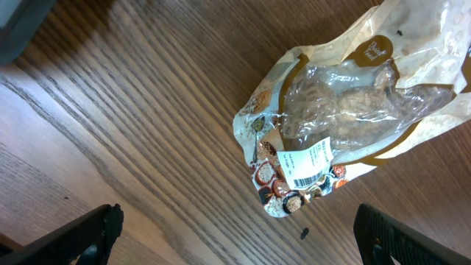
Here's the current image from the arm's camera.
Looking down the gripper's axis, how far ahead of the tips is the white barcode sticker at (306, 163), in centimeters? About 7.3 cm along the axis.
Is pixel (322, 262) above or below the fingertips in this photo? Pixel (322, 262) appears below the fingertips in the photo.
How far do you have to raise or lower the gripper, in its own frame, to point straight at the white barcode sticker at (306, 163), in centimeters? Move 2.2 cm down.
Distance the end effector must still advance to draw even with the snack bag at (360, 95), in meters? 0.079 m from the fingertips.
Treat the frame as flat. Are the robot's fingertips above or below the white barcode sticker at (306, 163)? The robot's fingertips appear below the white barcode sticker at (306, 163) in the frame.
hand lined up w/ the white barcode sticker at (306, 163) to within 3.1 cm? No
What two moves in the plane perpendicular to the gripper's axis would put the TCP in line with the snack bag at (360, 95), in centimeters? Move 8.1 cm right and 2.6 cm up.
